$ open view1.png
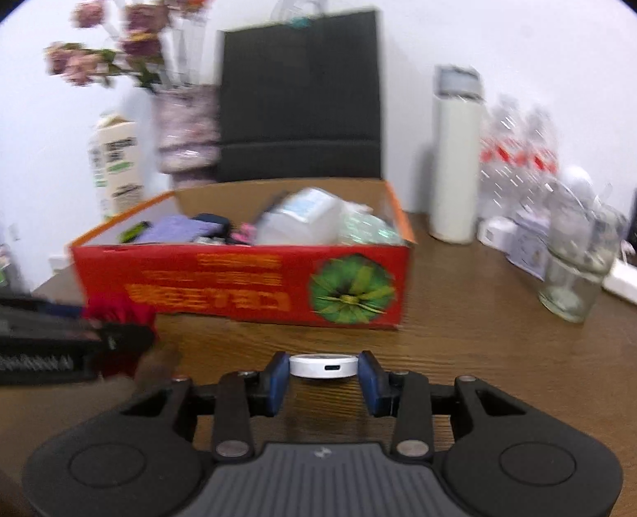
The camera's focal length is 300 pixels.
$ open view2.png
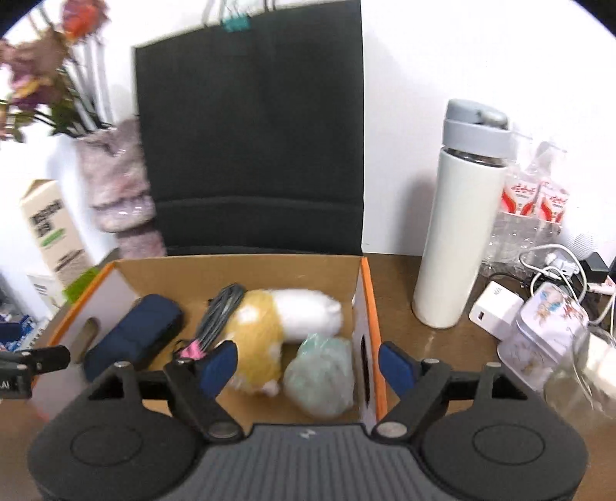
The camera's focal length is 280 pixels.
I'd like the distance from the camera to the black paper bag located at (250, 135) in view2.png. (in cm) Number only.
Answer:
24.7
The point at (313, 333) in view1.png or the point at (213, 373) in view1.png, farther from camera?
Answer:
point at (313, 333) in view1.png
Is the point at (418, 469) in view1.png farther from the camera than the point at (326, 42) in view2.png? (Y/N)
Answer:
N.
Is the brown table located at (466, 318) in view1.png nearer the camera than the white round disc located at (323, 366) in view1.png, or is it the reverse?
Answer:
white round disc
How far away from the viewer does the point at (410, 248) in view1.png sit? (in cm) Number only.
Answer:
19.1
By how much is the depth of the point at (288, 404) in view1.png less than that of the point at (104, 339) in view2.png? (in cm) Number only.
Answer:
9.8
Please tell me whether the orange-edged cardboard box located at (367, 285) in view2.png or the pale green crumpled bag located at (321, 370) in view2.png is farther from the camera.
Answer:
orange-edged cardboard box
